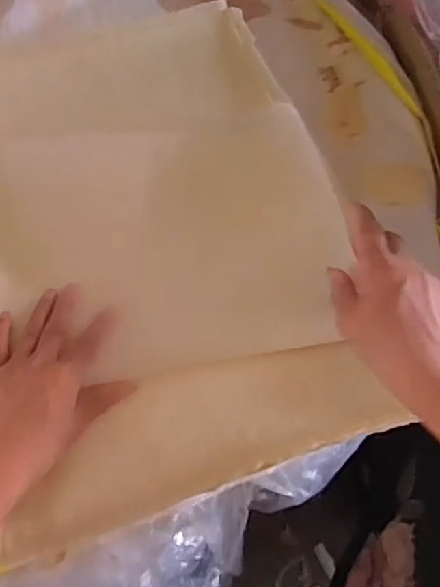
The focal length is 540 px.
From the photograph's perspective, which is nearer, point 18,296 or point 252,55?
point 18,296

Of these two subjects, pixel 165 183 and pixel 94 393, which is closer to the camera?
pixel 94 393

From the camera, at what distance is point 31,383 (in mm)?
388

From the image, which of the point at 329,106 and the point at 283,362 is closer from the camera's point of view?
the point at 283,362

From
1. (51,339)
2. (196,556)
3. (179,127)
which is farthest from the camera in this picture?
(179,127)

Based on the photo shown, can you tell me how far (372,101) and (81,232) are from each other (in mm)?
347

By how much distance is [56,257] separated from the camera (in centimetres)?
48.3

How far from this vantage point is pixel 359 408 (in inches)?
17.24

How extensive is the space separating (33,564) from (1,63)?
0.48 m

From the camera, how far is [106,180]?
513mm

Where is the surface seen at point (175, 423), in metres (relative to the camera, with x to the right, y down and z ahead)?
(-0.037, 0.101, 0.452)

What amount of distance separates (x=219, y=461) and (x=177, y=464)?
1.29 inches

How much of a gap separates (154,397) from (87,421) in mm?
56

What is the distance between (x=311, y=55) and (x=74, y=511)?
1.761 feet

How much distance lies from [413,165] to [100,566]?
0.45m

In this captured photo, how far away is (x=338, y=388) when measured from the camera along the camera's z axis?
44.4cm

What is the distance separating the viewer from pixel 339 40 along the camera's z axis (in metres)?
0.64

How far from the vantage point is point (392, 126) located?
56.9 centimetres

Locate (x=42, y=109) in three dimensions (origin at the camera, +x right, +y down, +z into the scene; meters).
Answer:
(-0.188, -0.194, 0.540)

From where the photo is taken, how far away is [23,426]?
37.7cm

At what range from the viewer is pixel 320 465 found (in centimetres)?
50.3

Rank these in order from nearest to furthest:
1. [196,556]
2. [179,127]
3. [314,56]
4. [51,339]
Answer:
[51,339]
[196,556]
[179,127]
[314,56]

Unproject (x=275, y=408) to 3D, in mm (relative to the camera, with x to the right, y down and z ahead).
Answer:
(42, 87, 451)
